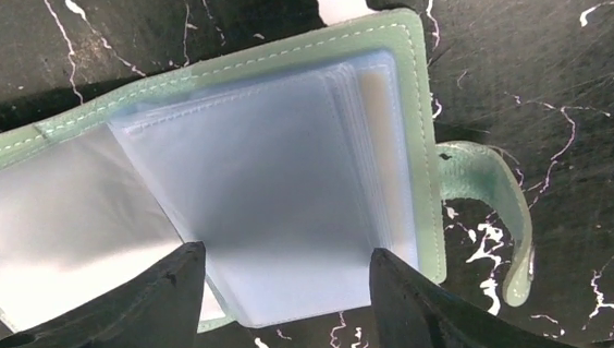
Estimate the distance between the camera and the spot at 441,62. Close to 124 millimetres.
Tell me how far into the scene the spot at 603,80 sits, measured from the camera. Maybe 128 millimetres.
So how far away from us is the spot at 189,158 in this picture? The depth is 130 millimetres.
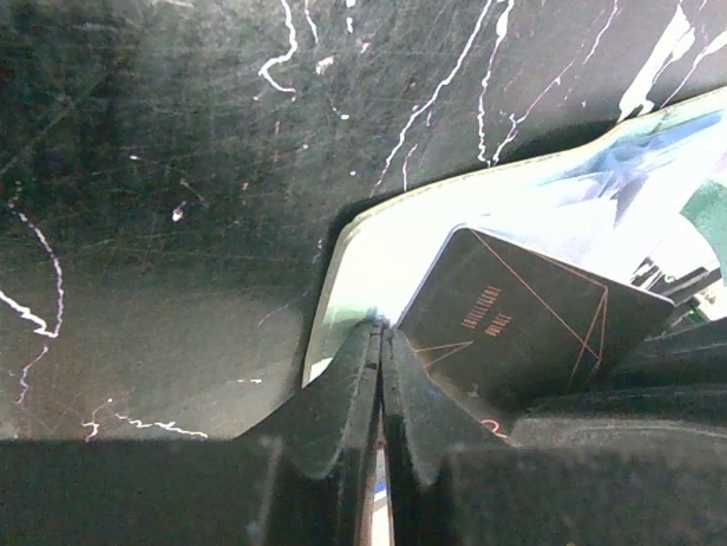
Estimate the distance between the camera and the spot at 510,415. Close to 156 millimetres.
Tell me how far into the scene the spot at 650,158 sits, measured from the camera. Maybe 164 millimetres.
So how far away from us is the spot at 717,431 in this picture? The depth is 122 millimetres.
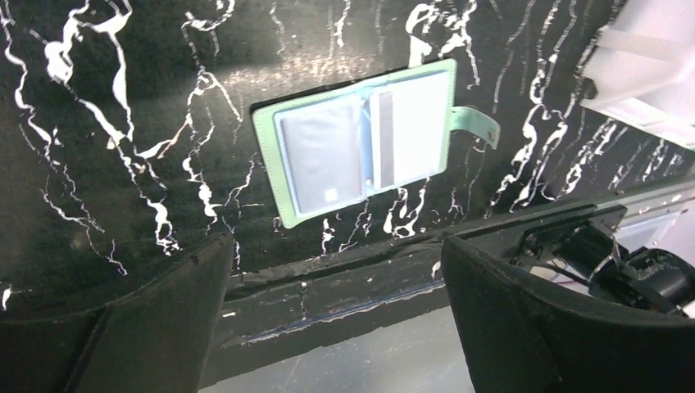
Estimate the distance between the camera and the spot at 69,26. Close to 176 millimetres.
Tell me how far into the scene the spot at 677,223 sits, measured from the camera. Maybe 628 millimetres.
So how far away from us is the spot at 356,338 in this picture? The depth is 444 millimetres.
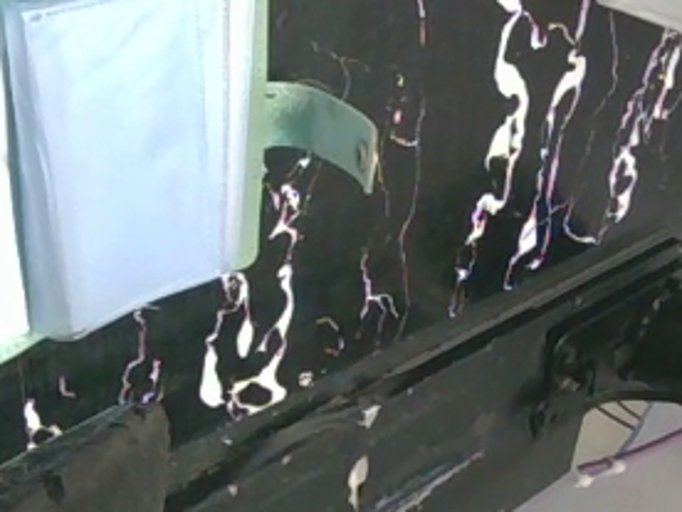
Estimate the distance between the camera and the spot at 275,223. Close to 372 millimetres.
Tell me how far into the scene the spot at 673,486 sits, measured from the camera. Maybe 780 millimetres.
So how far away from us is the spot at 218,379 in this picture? The depth is 383 millimetres.
